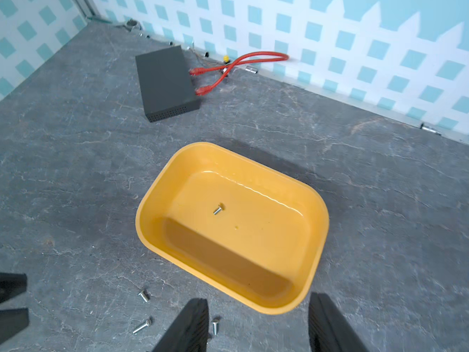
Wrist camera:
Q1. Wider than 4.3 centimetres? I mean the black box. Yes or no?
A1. yes

